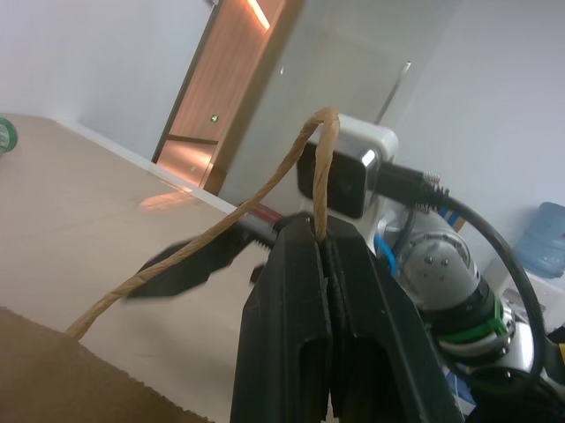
1. How much distance separates the camera from the surface at x=428, y=293? [mm] A rough figure will do. Don't use digits.
two hundred fifty-two millimetres
2. For this image, determine the depth of the surface at x=526, y=359. [mm] A rough figure will do. Don't use digits.
two hundred sixty millimetres
3. What is the depth value of the surface at x=351, y=172? [mm] A rough figure will do. Don't use digits.
one hundred fifty-three millimetres
4. Find the distance between the surface at x=489, y=372 and the camera. [mm] A rough figure will do. Don't use digits.
two hundred sixty-eight millimetres
5. Tell me if the surface at x=161, y=178 is farther away than the surface at x=435, y=208.
yes
6. Please tell me the depth of the surface at x=491, y=317 as seen from the camera. [mm] A rough figure will do. Don't use digits.
two hundred fifty-seven millimetres
